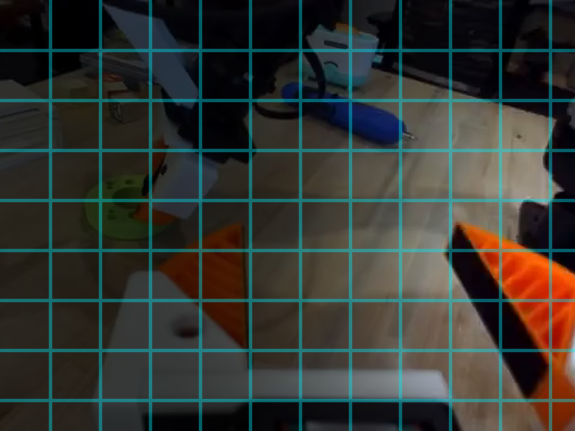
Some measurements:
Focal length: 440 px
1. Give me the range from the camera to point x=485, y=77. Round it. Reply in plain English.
That's 175cm.
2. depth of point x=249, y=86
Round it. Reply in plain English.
Its depth is about 31cm.
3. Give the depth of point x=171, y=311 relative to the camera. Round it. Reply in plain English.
13cm from the camera.
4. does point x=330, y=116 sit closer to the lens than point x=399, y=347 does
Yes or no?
No
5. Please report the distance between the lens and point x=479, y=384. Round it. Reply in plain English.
Close to 35cm.
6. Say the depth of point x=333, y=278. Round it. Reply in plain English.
Roughly 41cm.
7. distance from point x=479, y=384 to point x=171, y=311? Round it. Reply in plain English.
Somewhere around 30cm.
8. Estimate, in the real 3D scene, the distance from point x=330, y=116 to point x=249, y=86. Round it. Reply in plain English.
Straight line: 38cm.
